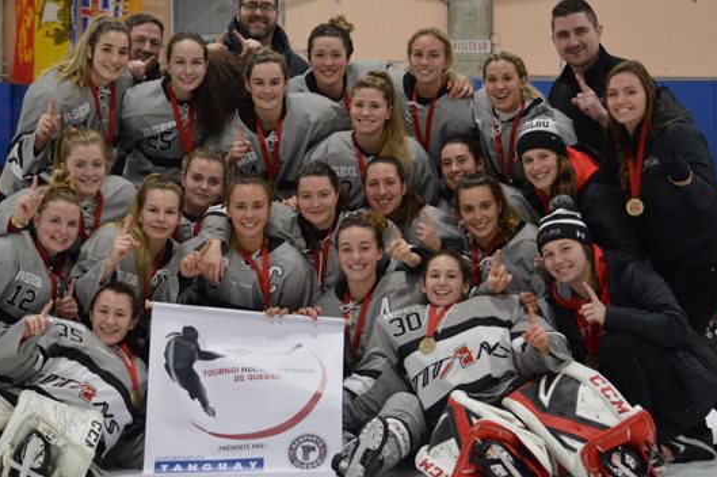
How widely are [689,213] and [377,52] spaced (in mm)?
9275

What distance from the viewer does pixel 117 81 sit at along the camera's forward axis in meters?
4.68

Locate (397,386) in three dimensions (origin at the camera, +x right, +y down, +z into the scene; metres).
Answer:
(0.14, 0.54, 3.65)

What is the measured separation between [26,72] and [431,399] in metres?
10.2

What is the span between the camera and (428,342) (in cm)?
355

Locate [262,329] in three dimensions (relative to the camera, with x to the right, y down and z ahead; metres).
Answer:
(-0.35, 0.33, 3.65)

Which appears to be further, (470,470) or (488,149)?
(488,149)

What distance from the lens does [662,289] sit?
3571mm

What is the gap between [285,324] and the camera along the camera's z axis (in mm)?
3670

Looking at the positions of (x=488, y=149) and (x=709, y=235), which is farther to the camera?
(x=488, y=149)

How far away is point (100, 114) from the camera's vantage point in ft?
15.1

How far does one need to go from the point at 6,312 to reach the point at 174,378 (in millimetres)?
737

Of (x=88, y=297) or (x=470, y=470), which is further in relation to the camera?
(x=88, y=297)

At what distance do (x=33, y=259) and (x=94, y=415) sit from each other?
0.80m

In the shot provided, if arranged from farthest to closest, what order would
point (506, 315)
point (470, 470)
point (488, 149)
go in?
point (488, 149), point (506, 315), point (470, 470)

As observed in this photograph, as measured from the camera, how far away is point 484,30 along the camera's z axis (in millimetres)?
12621

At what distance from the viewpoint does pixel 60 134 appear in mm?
4321

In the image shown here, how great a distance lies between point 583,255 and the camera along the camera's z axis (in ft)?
11.8

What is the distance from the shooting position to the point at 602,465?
3090 millimetres

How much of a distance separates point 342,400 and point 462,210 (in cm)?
93

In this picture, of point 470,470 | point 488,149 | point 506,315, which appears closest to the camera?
point 470,470

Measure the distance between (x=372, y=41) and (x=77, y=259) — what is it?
908 cm

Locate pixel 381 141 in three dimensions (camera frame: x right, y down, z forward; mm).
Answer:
(101, -423, 4403)
